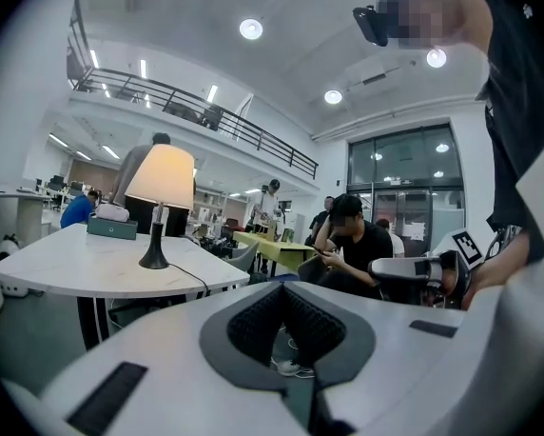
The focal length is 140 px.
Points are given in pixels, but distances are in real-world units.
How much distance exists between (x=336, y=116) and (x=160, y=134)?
17.158 ft

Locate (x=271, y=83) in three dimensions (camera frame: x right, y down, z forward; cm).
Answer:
(-7.3, -396.7, 329.0)

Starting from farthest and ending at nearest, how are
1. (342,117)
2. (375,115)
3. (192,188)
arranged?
(342,117) → (375,115) → (192,188)

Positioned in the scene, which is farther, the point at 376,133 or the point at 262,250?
the point at 376,133

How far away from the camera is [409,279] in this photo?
0.128 m

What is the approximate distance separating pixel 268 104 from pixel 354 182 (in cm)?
367.1

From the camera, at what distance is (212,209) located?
3.438 meters

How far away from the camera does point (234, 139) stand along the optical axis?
133.85 inches

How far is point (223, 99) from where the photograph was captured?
145.15 inches

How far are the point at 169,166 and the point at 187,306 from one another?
0.389m

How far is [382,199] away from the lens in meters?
3.393

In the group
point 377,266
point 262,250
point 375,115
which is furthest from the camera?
point 375,115

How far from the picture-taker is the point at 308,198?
5.169 metres

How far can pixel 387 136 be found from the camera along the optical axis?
10.989 feet

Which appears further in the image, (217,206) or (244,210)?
(244,210)

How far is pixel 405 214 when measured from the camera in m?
2.865

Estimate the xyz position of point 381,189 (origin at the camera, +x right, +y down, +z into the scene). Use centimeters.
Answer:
(313.3, -79.4, 342.6)

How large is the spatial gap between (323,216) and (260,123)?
3.313 meters

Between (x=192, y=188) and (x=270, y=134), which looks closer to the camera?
(x=192, y=188)

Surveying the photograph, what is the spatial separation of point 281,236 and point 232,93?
4.579 meters

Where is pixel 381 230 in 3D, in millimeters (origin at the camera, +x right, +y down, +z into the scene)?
(724, 90, 803)

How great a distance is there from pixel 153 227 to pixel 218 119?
150.12 inches

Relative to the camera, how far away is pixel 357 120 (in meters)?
3.499
